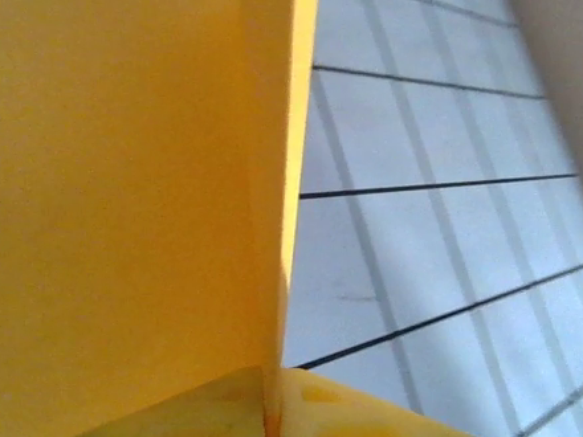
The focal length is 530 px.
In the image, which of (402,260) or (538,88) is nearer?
(402,260)

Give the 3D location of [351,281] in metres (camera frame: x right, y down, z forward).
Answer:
(0.039, 0.040, 0.343)

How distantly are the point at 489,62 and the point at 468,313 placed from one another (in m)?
0.311

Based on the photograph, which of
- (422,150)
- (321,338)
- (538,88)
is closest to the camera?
(321,338)

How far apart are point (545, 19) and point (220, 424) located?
30.62 inches

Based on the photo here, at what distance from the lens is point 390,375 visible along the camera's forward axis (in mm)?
338

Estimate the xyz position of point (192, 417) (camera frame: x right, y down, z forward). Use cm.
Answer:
(-1.4, 2.7, 7.2)

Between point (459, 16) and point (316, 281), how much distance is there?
400 mm

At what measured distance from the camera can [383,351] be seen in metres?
0.341

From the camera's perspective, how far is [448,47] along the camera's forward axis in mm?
536

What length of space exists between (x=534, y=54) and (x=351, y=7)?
0.350m

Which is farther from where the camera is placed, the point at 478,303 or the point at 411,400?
the point at 478,303

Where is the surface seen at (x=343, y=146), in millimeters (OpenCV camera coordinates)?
(38, -52, 381)

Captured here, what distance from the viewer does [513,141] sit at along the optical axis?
55.8 cm

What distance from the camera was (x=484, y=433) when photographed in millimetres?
377

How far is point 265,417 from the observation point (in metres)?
0.074

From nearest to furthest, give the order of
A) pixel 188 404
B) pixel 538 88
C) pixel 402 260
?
1. pixel 188 404
2. pixel 402 260
3. pixel 538 88

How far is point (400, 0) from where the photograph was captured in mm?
505

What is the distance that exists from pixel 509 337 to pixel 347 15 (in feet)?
0.974

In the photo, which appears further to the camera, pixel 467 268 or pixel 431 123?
pixel 431 123

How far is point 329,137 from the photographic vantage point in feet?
1.229

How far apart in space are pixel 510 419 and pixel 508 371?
0.035 m

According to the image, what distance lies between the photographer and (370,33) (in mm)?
452
